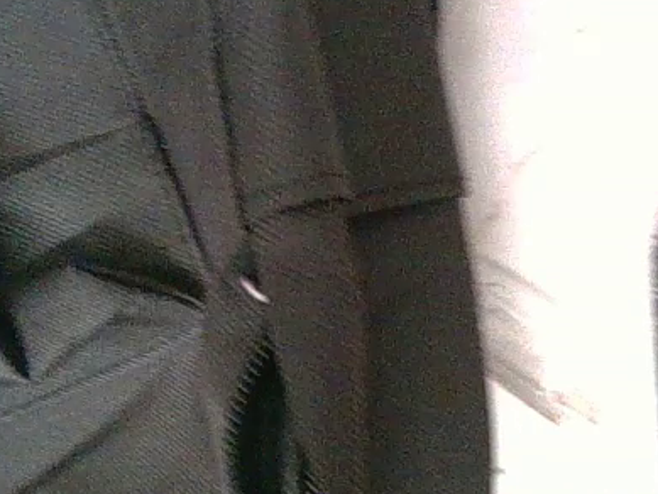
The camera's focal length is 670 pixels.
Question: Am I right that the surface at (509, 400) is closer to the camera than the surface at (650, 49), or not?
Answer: no

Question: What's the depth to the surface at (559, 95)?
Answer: roughly 0.188 m

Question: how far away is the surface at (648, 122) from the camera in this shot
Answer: roughly 0.178 m

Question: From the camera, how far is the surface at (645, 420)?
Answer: roughly 0.185 m

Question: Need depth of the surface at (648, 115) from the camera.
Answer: roughly 0.178 m

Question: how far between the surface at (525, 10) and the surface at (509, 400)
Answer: roughly 0.117 m

